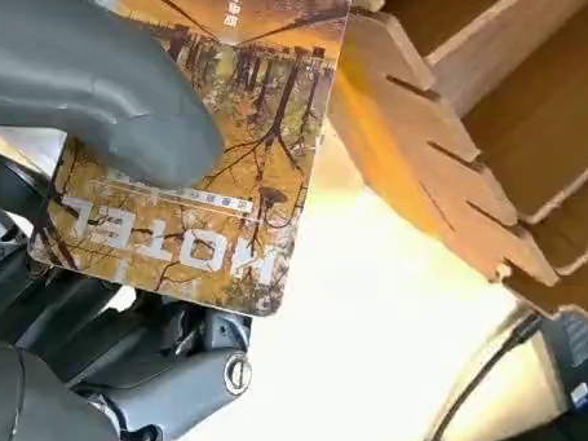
i need the depth for the spot at pixel (527, 431)
Use cm. A rough figure will do. Leave out the unit. 57
Does the spot at pixel (447, 378) or the spot at pixel (313, 66) sit farther from the camera? spot at pixel (447, 378)
Find which of the spot at pixel (242, 162) and the spot at pixel (402, 375) lies farther from the camera. spot at pixel (402, 375)
Does the spot at pixel (502, 128) or the spot at pixel (239, 145) sit farther from the camera? spot at pixel (502, 128)
Give an estimate of the distance between the spot at pixel (242, 162) and the spot at pixel (527, 431). Use cm. A rough figure will do. Leave out the unit. 55
